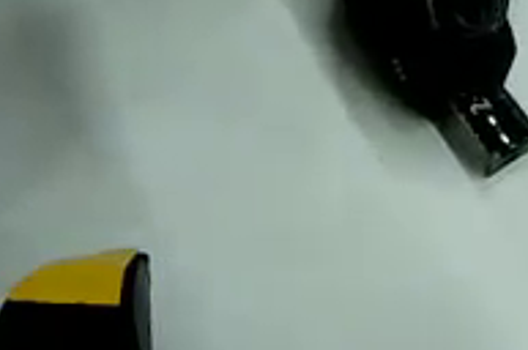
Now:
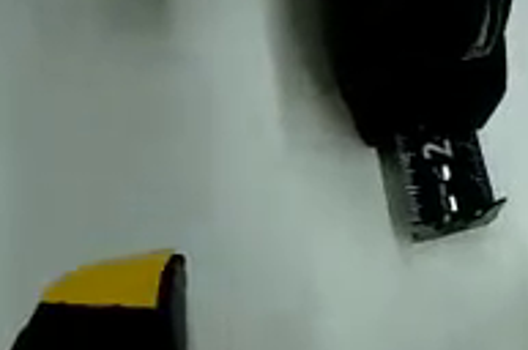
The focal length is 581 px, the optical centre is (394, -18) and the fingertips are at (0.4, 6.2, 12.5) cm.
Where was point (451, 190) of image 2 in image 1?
[501, 130]
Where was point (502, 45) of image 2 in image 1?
[507, 23]
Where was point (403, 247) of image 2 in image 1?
[478, 183]
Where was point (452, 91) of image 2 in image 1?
[478, 62]
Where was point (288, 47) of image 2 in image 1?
[339, 69]
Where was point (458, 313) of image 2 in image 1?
out of view
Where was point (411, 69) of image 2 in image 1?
[443, 53]
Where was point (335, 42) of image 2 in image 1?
[379, 54]
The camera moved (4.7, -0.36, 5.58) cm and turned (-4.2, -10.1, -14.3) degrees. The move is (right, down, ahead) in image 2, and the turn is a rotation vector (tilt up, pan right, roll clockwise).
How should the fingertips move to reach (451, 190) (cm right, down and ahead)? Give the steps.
Match in image 1: (501, 130)
Lens distortion: small
Without the rotation = (501, 130) rotated by (4.2, 10.1, 14.3) degrees = (571, 126)
Shift in x = 571 − 451 = 120 px
Pixels from centre = 571 − 394 = 177 px
Depth = (focal length × move right − pixels from centre × move ahead) / shift = (581 × 4.7 − 177 × 5.58) / 120 = (2730.7 − 987.66) / 120 = 1743.04 / 120 = 14.5 cm
Right of the camera ≈ 1.5 cm
Down from the camera ≈ 5.5 cm
Offset = (right, down, depth) − fingertips = (1.5, 5.5, 14.5) − (0.4, 6.2, 12.5) = (1.1, -0.7, 2.0) cm
Would closing now pinch that exact spot? no
